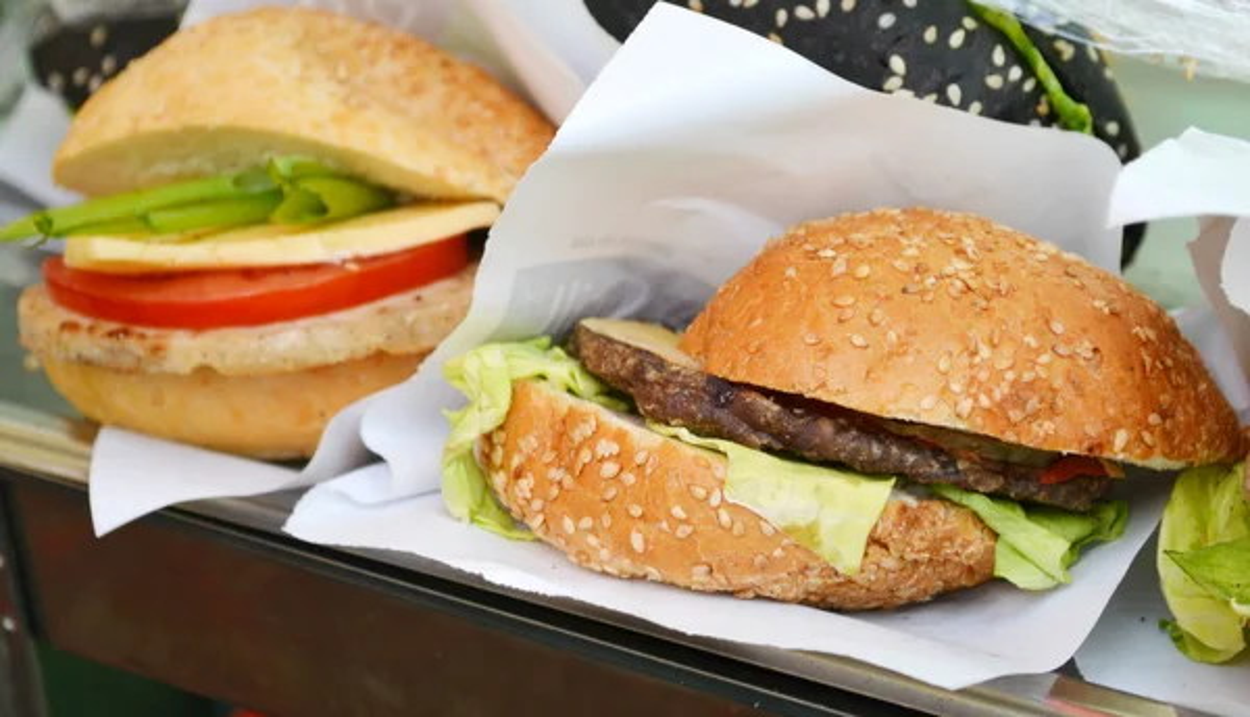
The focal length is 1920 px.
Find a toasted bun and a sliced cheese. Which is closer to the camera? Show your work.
Toasted bun: at (965, 338), depth ≈ 33.4 cm
Sliced cheese: at (282, 240), depth ≈ 42.4 cm
Depths: 33.4 < 42.4
Closer: toasted bun
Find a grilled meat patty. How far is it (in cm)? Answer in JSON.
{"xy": [811, 426], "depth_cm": 34.3}
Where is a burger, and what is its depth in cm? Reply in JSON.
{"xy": [842, 422], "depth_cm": 34.3}
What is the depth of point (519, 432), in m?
0.368
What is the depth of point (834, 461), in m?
0.348
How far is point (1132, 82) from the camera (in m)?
0.429
